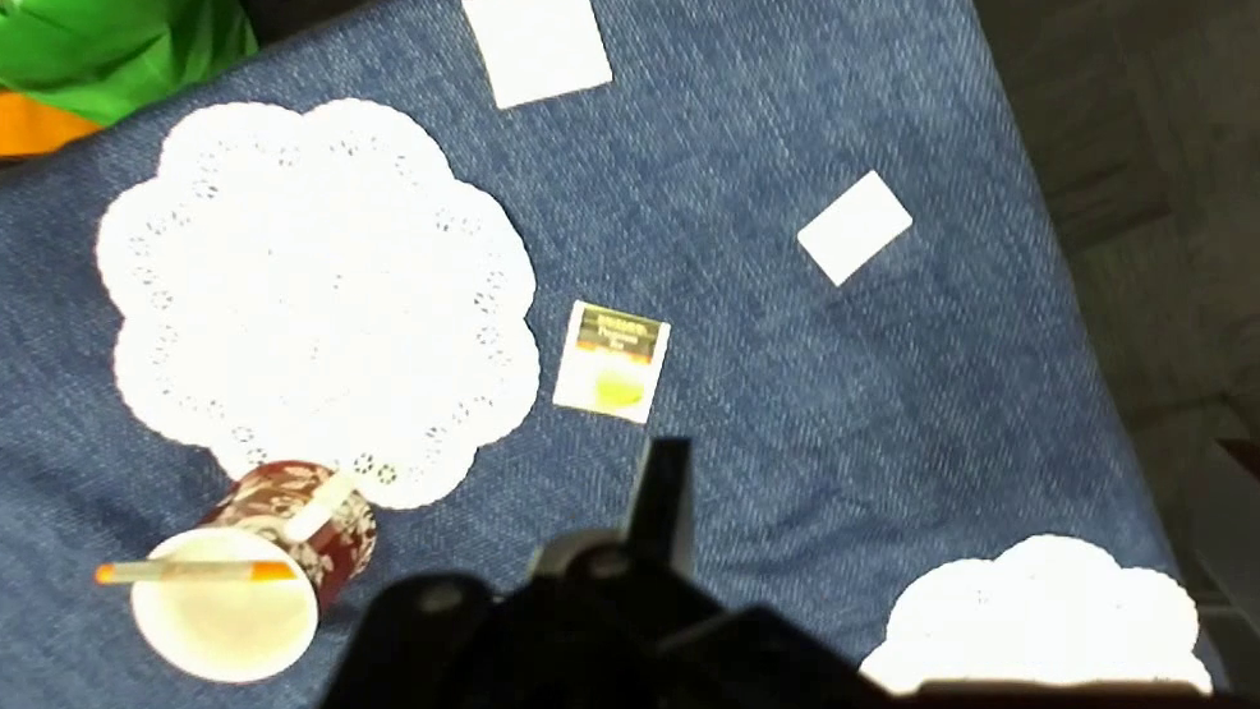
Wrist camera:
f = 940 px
If you cut the photo vertically between the lacy white doily seen at <318, 271> and the small white card seen at <534, 24>, would the small white card seen at <534, 24> be on the right-hand piece?
yes

A hand sweeping in sideways from the right side of the frame would come level with which one first, the small white card seen at <534, 24> or the lacy white doily seen at <318, 271>?
the small white card

Does the small white card seen at <534, 24> need a smaller clear spot on the shelf than the lacy white doily seen at <318, 271> before the robot sets it down?
yes

